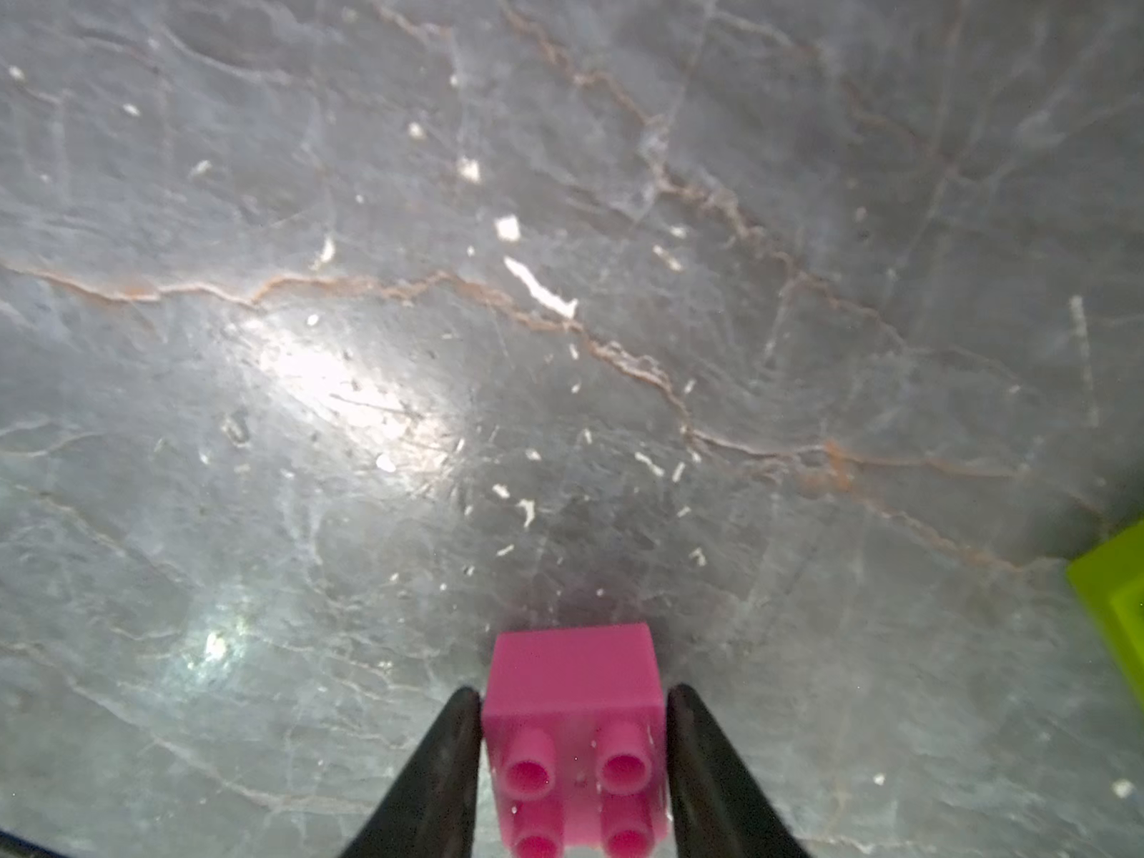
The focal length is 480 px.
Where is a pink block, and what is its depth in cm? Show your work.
Location: (576, 698)
Opposite edges: (486, 743), (664, 740)
Size in the image = √((664 − 486)² + (743 − 740)²) = 178 px
Actual size ≈ 3.0 cm
Distance = focal length × actual size ÷ size in the image = 480 × 3.0 ÷ 178 = 8.1 cm
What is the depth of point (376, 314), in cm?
8.1
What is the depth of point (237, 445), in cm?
8.8
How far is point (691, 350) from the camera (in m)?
0.083
